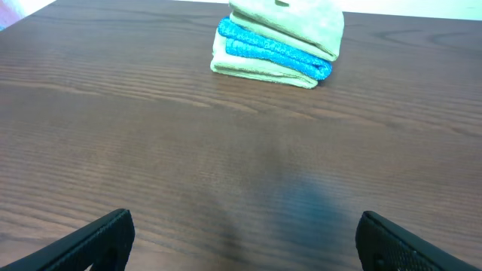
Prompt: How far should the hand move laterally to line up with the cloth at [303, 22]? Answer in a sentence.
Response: Measured sideways from the fingers, the position of the cloth at [303, 22] is 7.6 centimetres to the right.

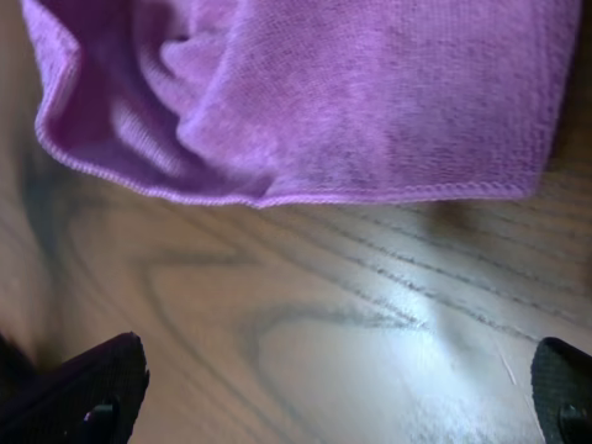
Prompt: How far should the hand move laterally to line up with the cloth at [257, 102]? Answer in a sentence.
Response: Measured sideways from the fingers, the position of the cloth at [257, 102] is 3.1 centimetres to the left.

